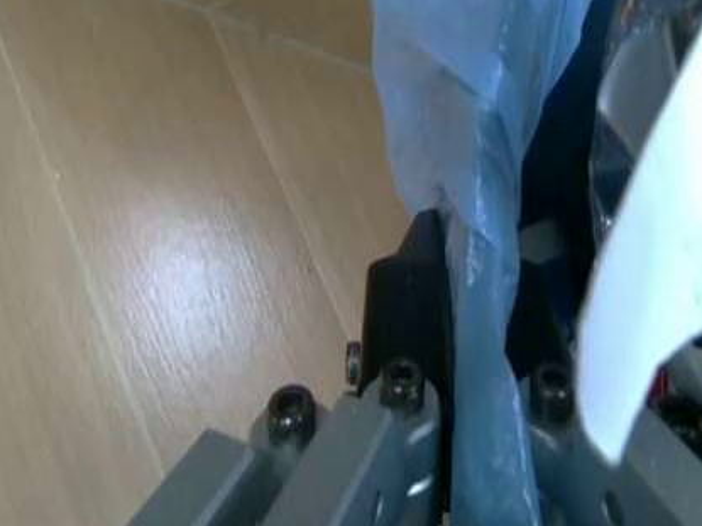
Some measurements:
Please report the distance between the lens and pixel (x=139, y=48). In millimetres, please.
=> Somewhere near 437 millimetres.
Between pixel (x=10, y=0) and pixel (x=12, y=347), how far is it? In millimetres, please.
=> ~198 millimetres
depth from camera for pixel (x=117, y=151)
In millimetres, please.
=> Its depth is about 423 millimetres.
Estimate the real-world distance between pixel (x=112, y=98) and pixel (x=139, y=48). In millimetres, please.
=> roughly 36 millimetres
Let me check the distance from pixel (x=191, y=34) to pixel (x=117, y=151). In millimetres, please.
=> Somewhere around 88 millimetres.
